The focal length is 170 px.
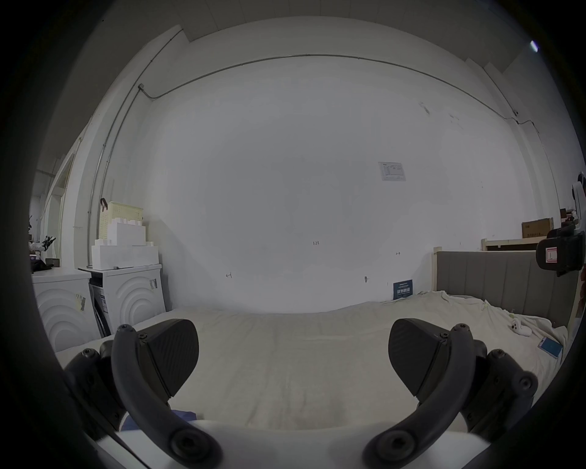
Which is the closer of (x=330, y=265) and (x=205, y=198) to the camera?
(x=330, y=265)

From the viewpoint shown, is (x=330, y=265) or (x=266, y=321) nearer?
(x=266, y=321)

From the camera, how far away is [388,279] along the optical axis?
1110 mm

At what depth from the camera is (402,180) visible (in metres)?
1.153

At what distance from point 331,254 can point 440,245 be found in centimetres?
95.4

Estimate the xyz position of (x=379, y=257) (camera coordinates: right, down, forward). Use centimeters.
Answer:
(61.0, 16.3, 112.7)

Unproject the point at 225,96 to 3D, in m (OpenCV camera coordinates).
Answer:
(-0.695, -1.415, 1.310)

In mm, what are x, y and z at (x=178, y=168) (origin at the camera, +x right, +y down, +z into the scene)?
(-1053, -609, 1282)

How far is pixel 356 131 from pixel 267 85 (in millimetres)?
1005

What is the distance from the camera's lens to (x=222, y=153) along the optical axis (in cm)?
125.6

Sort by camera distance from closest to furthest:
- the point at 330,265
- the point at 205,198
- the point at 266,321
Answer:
the point at 266,321
the point at 330,265
the point at 205,198

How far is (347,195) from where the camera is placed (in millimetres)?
1172

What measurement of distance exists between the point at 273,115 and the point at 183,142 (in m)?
0.902

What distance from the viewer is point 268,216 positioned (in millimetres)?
1195

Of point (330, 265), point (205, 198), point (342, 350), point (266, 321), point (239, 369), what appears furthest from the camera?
point (205, 198)

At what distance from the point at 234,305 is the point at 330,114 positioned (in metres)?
1.716

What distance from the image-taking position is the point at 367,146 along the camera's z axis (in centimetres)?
118.6

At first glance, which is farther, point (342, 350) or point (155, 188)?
point (155, 188)

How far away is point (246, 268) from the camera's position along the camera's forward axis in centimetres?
117.8

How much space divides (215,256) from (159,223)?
69.0 centimetres

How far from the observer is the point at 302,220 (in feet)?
3.865

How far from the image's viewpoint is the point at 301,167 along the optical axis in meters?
1.204

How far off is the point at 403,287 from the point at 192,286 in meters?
1.644
